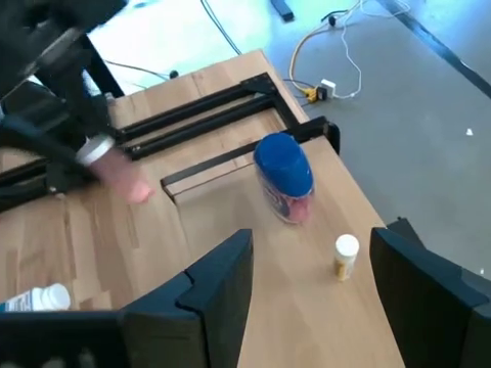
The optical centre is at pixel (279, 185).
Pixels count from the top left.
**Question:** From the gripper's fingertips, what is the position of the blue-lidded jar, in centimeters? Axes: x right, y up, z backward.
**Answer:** [-1.1, 2.7, -17.5]

